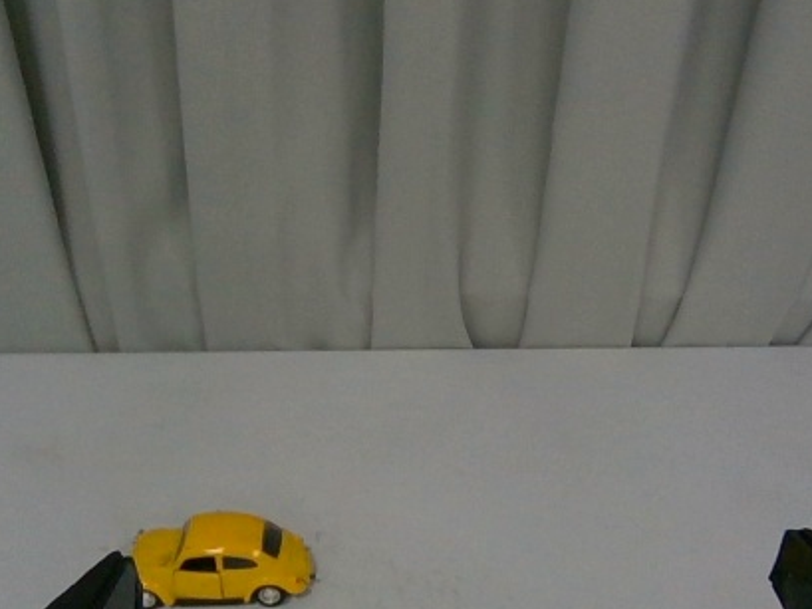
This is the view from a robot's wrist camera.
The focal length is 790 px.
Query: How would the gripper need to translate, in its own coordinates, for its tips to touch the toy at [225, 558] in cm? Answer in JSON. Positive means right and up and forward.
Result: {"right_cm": -7.8, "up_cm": -21.3, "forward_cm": 22.9}
